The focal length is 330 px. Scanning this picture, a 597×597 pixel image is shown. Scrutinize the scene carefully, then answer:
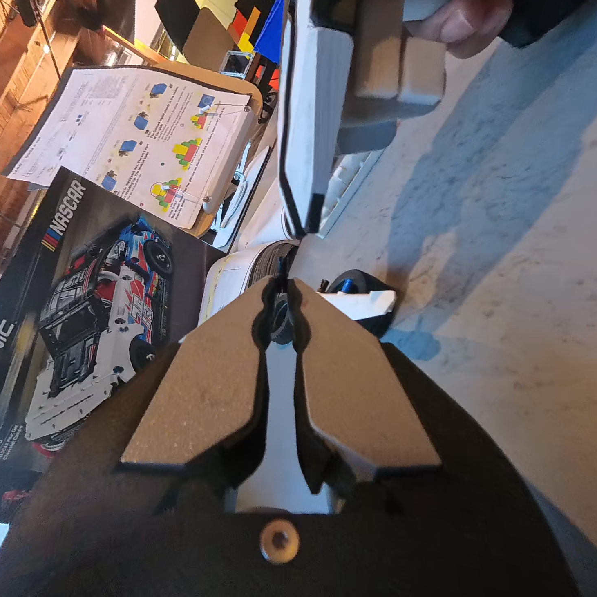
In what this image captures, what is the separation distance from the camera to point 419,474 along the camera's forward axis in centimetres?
6.3

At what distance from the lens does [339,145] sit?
166mm

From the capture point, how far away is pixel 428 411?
0.075 m

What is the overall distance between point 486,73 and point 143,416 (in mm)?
252

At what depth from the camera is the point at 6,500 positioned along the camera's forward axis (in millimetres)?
397

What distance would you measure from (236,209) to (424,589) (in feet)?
2.329

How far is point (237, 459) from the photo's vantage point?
0.068m

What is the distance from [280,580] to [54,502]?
0.042 metres

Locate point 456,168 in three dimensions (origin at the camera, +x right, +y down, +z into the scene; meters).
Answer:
(0.087, -0.072, 0.191)

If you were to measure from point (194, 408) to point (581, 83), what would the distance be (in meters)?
0.198

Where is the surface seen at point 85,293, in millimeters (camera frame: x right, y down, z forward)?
(-292, -6, 436)

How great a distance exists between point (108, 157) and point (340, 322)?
0.663 m

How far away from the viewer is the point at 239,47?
2101mm

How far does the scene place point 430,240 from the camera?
184 millimetres

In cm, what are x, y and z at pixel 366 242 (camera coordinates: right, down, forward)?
(4.7, -3.9, 23.6)

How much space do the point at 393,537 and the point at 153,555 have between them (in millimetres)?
36

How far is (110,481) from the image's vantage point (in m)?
0.058

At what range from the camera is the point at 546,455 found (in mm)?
103
